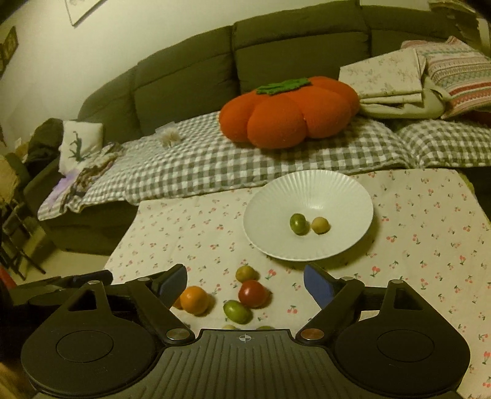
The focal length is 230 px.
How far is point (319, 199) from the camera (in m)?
0.402
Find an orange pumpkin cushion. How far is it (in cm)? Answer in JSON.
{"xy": [276, 115], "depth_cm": 43.8}
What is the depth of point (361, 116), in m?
0.553
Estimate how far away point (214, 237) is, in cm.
42.9
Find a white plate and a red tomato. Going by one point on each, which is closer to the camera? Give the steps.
White plate: pixel (333, 195), depth ≈ 38.9 cm
Red tomato: pixel (253, 294), depth ≈ 28.7 cm
Compare the depths: 28.7 < 38.9
Closer to the camera: red tomato
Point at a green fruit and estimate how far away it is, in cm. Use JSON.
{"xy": [234, 309], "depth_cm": 27.8}
